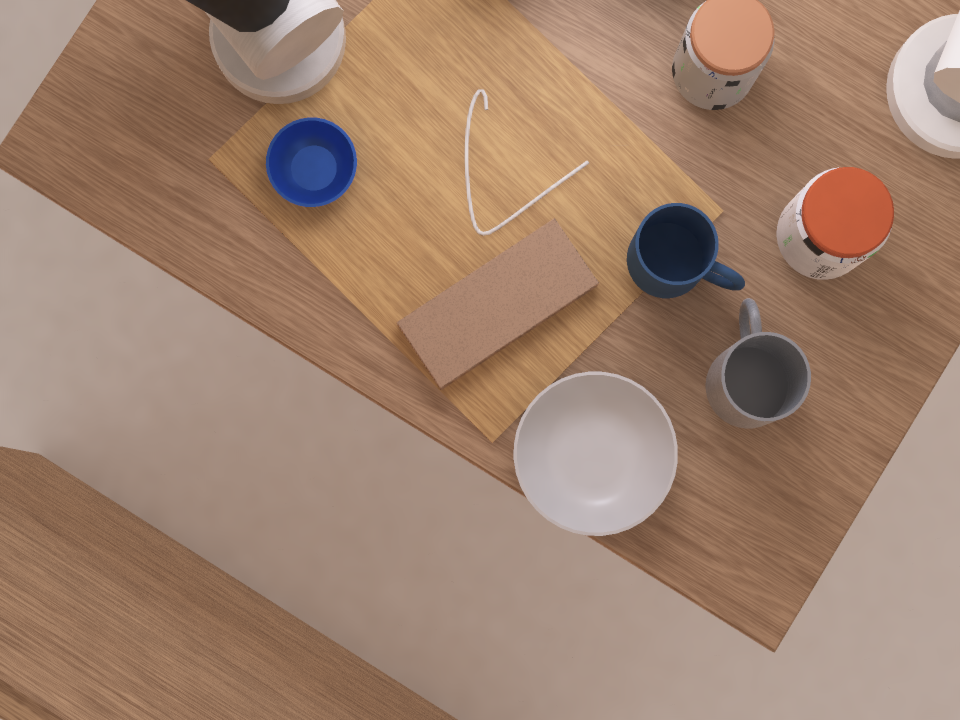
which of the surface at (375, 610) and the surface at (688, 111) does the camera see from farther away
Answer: Looking at the surface at (375, 610) and the surface at (688, 111), the one further back is the surface at (375, 610).
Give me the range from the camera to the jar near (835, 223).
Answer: From where the picture was taken, the jar near (835, 223) is about 1.55 meters away.
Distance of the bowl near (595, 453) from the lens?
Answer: Seen from the camera, the bowl near (595, 453) lies at a depth of 1.65 meters.
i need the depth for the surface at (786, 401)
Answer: The depth at the surface at (786, 401) is 1.65 meters.
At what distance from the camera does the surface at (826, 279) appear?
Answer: The image puts the surface at (826, 279) at a depth of 1.67 meters.
